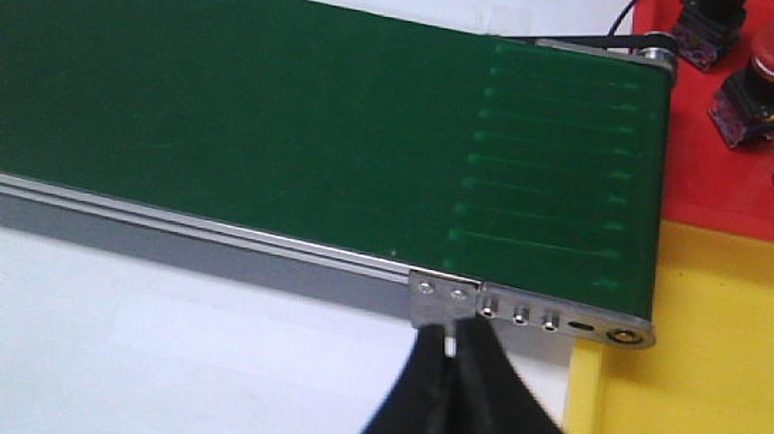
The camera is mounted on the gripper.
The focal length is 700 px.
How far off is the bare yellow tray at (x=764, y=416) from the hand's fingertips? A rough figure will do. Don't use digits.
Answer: Two hundred ninety-four millimetres
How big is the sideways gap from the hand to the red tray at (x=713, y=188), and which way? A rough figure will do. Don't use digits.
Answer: Right by one hundred fifty-five millimetres
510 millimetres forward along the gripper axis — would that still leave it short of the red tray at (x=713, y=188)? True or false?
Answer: False
